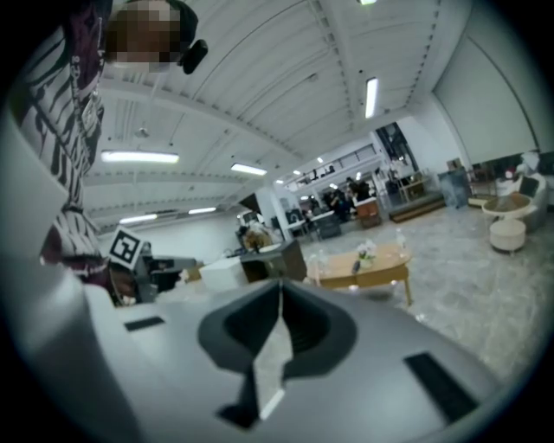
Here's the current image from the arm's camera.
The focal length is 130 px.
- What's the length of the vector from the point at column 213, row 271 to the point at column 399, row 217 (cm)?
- Approximately 463.9 centimetres.
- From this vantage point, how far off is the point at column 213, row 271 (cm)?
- Approximately 256.3 centimetres.
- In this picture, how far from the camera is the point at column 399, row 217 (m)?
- Approximately 2.609 metres.
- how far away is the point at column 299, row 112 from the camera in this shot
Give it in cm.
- Approximately 208.0 centimetres.
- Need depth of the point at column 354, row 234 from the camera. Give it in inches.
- Approximately 130.0 inches.
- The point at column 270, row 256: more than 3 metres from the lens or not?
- No.
